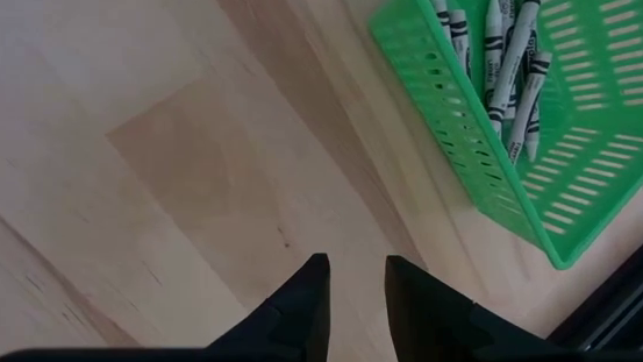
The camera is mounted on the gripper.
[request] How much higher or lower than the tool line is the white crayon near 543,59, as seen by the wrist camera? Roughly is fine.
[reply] 2 inches up relative to the gripper axis.
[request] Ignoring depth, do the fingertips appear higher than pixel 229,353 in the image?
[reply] Yes.
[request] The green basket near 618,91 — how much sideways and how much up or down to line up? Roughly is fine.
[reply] Move 6 inches to the right and 2 inches up.
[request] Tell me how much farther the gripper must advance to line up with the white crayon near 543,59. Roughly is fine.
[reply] 5 inches more.
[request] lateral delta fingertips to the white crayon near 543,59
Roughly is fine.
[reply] Estimate: 4 inches to the right.
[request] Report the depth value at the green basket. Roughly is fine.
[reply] The camera is 8 inches from the green basket.
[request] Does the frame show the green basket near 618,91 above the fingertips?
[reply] Yes.
